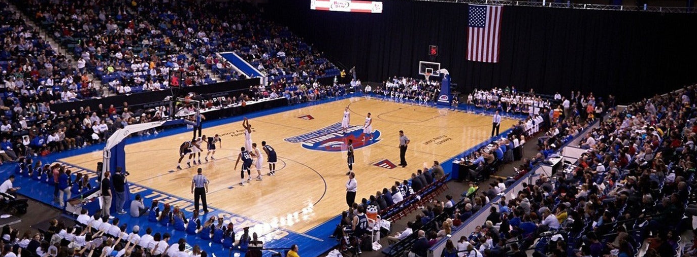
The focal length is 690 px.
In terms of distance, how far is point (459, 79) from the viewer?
4100 cm

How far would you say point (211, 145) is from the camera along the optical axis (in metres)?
22.6

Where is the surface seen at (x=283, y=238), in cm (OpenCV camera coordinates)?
(-156, 264, 1659)

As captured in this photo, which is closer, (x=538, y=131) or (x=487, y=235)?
(x=487, y=235)

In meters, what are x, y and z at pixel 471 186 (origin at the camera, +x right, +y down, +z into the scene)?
(3.32, 1.58, 18.67)

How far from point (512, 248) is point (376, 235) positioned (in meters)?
3.96

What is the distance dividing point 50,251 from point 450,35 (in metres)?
31.0

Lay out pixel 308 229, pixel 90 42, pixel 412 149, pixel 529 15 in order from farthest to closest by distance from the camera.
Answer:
pixel 529 15
pixel 90 42
pixel 412 149
pixel 308 229

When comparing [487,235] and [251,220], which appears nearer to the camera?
[487,235]

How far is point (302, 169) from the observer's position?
74.7ft

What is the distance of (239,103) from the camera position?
107ft

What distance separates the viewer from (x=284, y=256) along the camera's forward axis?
15387 millimetres

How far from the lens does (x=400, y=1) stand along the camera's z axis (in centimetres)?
4201

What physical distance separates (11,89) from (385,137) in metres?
14.5

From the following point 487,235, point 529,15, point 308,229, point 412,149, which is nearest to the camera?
point 487,235

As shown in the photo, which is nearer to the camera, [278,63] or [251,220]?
[251,220]

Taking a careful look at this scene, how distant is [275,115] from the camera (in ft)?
107

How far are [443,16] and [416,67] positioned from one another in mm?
3597

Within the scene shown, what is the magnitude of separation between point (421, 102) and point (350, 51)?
8.25 meters

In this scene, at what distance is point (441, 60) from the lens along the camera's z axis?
41361 mm

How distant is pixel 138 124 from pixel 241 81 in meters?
17.5

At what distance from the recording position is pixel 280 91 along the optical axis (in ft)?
117

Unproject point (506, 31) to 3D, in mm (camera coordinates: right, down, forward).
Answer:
(9010, -5542, 39262)
